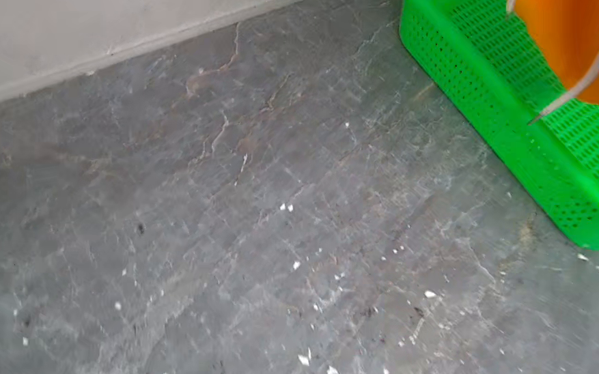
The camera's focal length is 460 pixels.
Depth of the point at x=550, y=160 from the viewer? About 394 mm
Estimate, in the real 3D scene, the distance from the point at x=463, y=308 to the point at x=95, y=332. About 312 mm
Is the point at x=276, y=197 nearer than 180 mm to the camera or not? (yes/no) No
Which is farther out, the point at x=463, y=308 or the point at x=563, y=77? The point at x=463, y=308
Now find how far the point at x=261, y=336 is from the point at x=563, y=77. About 302 mm
camera to the point at x=211, y=336 distance pls About 373 mm
Checking: how far is the point at x=261, y=336 from my camera right now? About 377 mm
